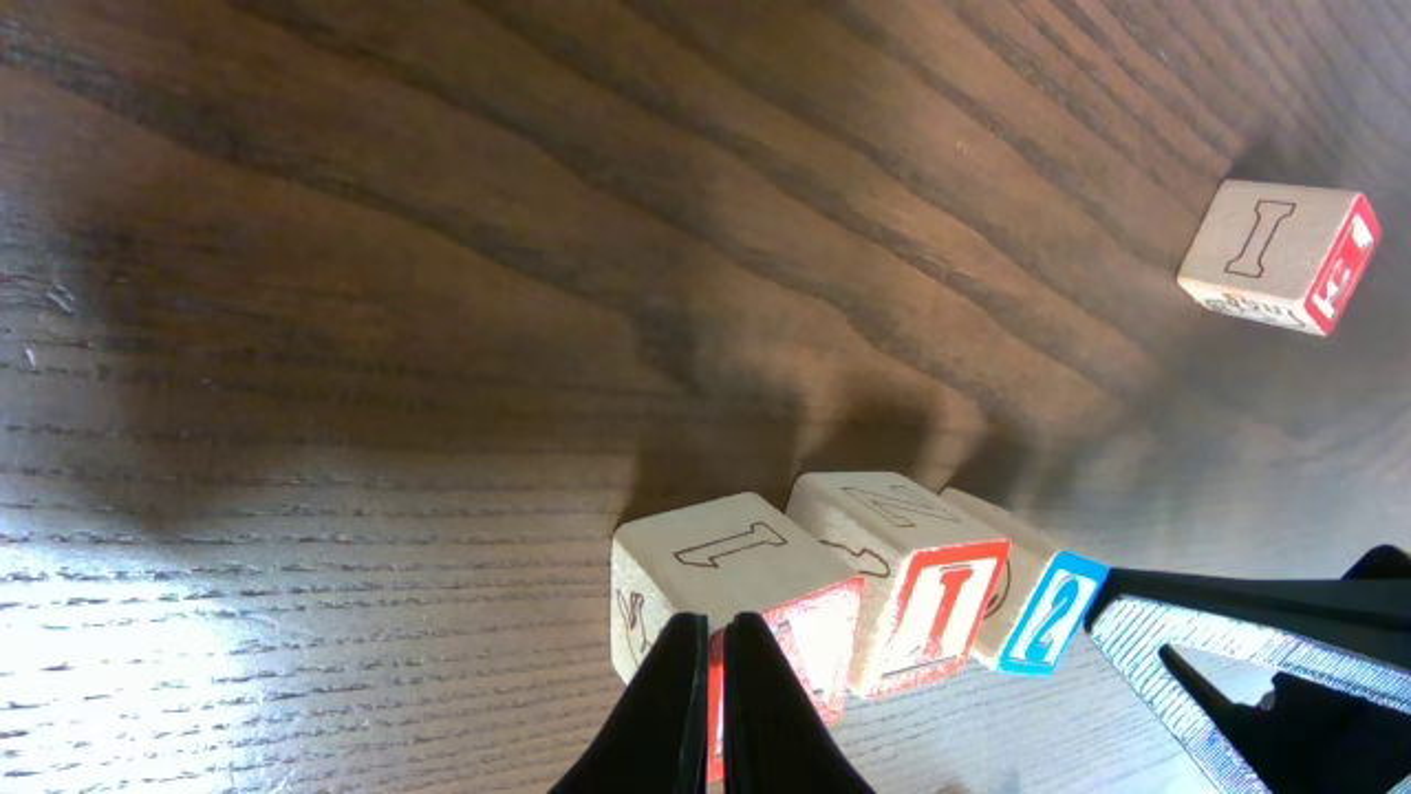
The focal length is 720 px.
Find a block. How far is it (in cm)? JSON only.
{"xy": [1286, 239], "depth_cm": 17.7}
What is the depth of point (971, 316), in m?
0.152
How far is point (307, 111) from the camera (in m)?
0.077
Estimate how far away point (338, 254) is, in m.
0.084
